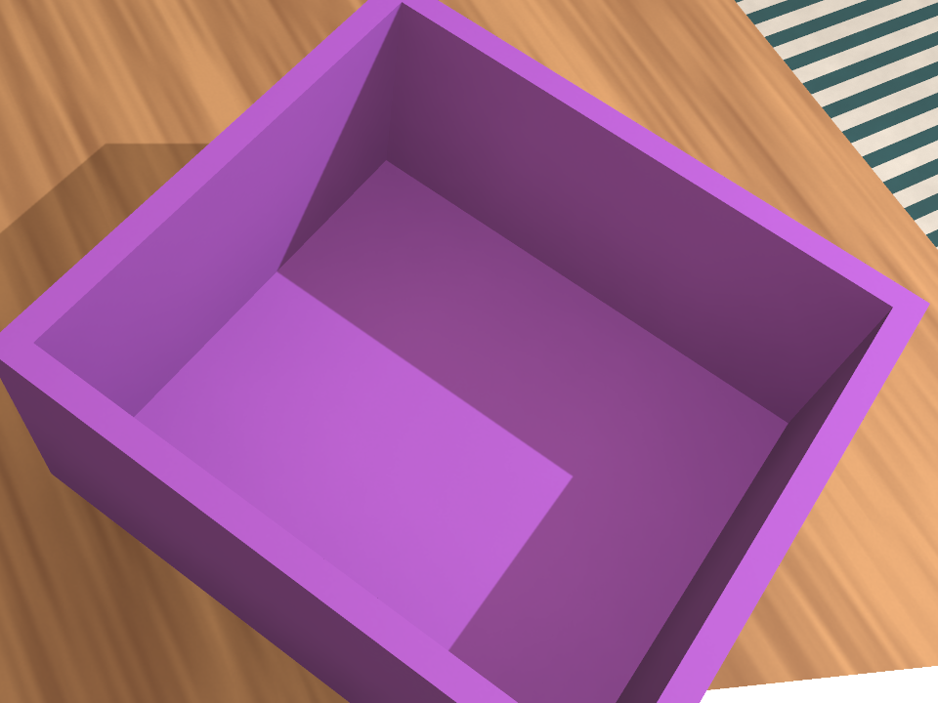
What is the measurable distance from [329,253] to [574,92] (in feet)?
0.249

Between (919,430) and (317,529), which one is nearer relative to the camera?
(317,529)

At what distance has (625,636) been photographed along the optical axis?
0.245m

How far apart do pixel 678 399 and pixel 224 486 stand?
124 millimetres

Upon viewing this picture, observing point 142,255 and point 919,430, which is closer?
point 142,255

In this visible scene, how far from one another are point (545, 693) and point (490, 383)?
0.073 metres

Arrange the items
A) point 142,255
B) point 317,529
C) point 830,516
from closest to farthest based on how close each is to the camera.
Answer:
point 142,255 → point 317,529 → point 830,516

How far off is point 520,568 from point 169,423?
0.279 feet

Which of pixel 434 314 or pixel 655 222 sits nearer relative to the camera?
pixel 655 222

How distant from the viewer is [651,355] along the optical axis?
27.9 centimetres

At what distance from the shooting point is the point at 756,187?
0.312 m

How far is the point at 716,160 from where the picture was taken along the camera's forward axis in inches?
12.39

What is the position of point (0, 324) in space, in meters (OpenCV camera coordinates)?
(-0.109, -0.006, 0.265)

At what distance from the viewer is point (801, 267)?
9.16 inches

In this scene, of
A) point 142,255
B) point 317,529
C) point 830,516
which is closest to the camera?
point 142,255

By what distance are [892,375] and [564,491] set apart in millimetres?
95

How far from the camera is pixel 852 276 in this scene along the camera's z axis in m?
0.228

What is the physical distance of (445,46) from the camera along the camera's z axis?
249 mm

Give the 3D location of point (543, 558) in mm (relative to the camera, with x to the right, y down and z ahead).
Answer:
(17, 46, 251)

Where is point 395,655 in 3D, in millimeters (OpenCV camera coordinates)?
(-12, 49, 181)

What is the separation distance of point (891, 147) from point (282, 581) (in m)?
1.142

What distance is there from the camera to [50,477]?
0.249 metres

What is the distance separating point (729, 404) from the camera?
27.5 centimetres
